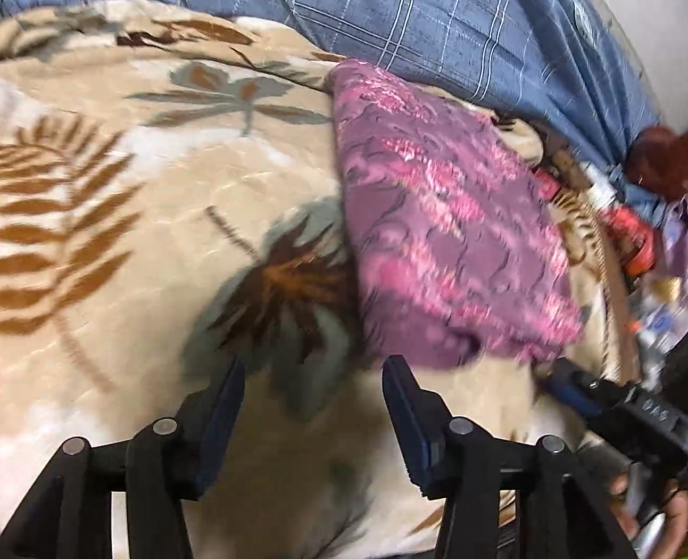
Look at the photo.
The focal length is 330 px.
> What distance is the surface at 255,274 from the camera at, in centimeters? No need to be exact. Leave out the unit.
17
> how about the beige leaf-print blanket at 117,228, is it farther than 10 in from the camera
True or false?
false
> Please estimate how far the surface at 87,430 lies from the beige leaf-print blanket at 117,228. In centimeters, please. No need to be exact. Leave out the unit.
10
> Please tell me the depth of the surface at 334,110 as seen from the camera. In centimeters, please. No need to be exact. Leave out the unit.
26
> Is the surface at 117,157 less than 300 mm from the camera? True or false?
true
